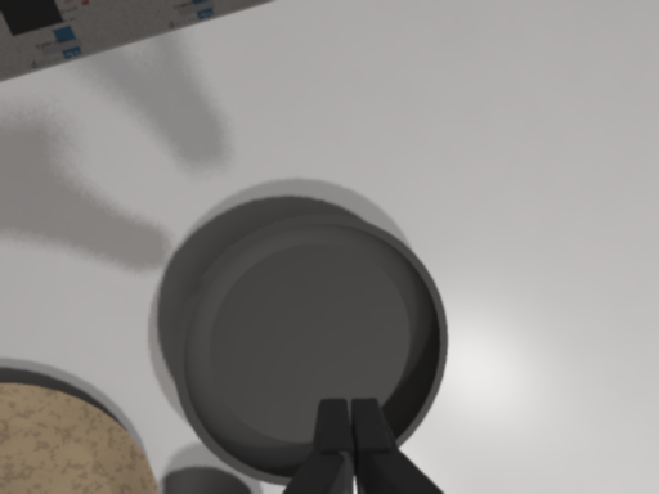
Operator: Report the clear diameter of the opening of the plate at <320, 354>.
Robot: 12.4 cm
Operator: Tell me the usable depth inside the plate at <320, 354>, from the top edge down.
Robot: 1.4 cm
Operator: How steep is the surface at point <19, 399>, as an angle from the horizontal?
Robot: 20 deg
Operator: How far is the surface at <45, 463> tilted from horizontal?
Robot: 0 deg
